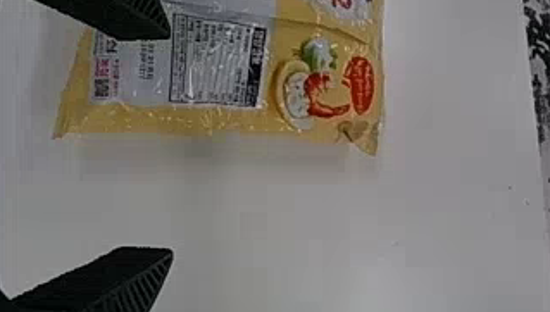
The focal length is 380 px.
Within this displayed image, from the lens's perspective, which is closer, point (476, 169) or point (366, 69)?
point (366, 69)

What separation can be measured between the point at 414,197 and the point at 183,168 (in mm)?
223

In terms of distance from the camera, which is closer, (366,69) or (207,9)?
(207,9)

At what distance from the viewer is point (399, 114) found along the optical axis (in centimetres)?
37.0

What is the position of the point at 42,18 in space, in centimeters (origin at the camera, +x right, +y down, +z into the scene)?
(-16.0, -9.6, 26.9)

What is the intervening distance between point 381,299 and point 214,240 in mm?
164

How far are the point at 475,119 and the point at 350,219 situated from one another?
0.659 ft

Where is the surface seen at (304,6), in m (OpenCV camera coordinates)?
(0.021, -0.108, 0.264)

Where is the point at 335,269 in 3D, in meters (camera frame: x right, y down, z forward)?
(0.053, 0.099, 0.325)

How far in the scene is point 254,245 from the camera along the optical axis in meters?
0.302

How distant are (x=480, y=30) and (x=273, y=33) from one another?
305 millimetres

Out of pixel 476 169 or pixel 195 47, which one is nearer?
pixel 195 47

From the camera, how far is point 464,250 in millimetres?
381

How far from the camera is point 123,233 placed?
0.886 ft

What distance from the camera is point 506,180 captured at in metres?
0.414

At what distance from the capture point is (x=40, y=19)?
0.268 meters

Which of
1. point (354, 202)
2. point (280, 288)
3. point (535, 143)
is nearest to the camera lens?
point (280, 288)

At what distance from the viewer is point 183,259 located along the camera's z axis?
0.928ft

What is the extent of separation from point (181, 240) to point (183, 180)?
0.044 m

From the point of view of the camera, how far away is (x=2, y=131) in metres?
0.254

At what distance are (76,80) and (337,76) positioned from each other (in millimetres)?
174

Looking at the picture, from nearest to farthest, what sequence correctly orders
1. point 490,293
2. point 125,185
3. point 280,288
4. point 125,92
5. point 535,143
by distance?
point 125,92, point 125,185, point 280,288, point 490,293, point 535,143

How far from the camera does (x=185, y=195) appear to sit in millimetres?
290
